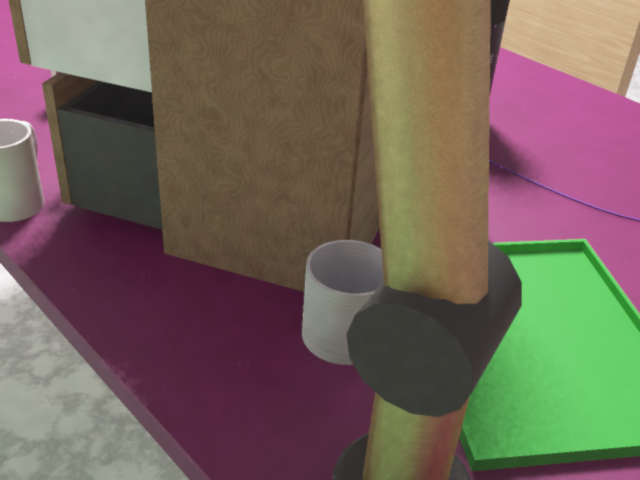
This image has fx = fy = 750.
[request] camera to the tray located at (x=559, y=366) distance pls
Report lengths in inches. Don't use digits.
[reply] Twenty-seven inches.
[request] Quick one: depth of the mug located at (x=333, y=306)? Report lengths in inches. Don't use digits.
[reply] Twenty-five inches.
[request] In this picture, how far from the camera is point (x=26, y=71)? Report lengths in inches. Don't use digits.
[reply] Forty-five inches.
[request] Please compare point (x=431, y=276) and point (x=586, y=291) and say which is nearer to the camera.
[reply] Point (x=431, y=276).
